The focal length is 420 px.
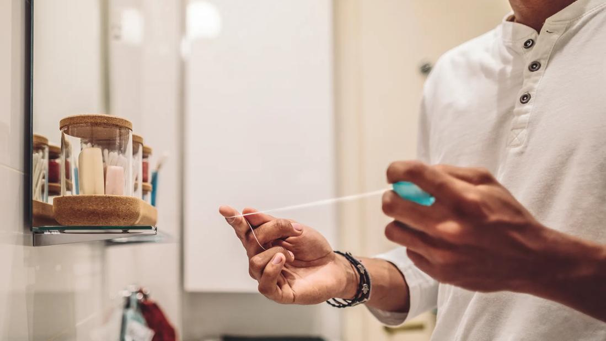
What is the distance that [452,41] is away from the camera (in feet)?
3.96

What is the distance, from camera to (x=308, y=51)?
1213mm

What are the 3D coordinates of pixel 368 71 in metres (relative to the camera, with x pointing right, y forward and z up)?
(0.20, 1.32, 0.31)

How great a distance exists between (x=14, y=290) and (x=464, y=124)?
0.62m

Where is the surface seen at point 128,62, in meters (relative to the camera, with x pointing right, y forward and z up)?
(-0.42, 1.01, 0.26)

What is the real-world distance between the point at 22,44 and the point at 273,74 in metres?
0.75

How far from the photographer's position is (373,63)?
1.31 meters

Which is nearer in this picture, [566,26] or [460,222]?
[460,222]

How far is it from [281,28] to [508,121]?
81 cm

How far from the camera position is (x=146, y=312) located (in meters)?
0.96

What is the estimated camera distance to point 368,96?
1307 mm

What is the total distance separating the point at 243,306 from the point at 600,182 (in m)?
1.08

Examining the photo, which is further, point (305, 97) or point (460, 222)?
point (305, 97)

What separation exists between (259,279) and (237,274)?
74 centimetres

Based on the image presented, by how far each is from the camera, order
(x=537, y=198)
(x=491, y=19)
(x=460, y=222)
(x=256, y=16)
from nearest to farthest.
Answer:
1. (x=460, y=222)
2. (x=537, y=198)
3. (x=491, y=19)
4. (x=256, y=16)

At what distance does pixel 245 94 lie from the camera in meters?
1.20

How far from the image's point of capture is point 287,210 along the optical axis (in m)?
1.30

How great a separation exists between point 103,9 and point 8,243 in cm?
55

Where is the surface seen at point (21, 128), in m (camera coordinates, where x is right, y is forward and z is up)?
(-0.34, 0.51, 0.05)

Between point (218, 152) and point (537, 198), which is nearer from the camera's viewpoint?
point (537, 198)

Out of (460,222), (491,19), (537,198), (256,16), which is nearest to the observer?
(460,222)

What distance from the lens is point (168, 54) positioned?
126 cm

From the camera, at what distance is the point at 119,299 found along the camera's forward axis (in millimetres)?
948
